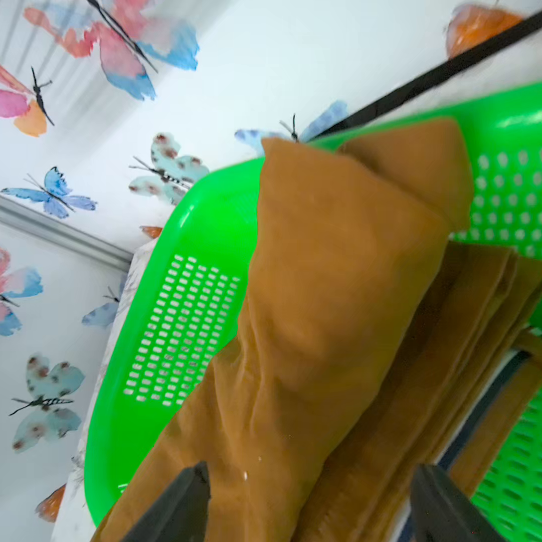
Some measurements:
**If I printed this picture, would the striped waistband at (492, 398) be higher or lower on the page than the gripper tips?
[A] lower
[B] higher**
[B] higher

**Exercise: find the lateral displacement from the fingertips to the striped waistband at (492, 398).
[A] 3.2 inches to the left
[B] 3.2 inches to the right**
[B] 3.2 inches to the right

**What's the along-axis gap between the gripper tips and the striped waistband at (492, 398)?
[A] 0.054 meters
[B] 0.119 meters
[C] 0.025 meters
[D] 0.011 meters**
[A] 0.054 meters

